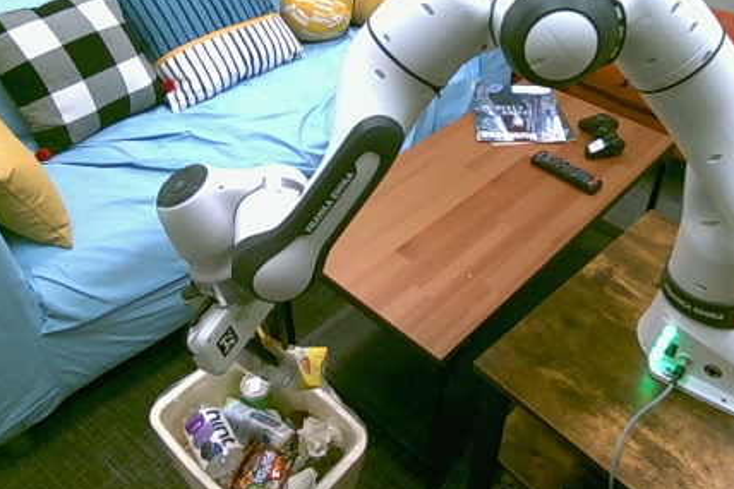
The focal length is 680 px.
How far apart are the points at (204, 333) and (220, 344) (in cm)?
3.1
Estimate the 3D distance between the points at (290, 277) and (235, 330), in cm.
20.0
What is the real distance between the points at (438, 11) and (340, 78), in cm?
13.3
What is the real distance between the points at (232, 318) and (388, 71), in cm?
40.1
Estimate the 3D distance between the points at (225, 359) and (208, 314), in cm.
6.7
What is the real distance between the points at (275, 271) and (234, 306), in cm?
17.9
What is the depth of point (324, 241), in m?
0.742
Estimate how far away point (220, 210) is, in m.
0.794
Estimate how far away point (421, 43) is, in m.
0.698
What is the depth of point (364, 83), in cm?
71.4
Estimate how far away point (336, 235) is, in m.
0.745
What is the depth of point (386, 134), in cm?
70.8
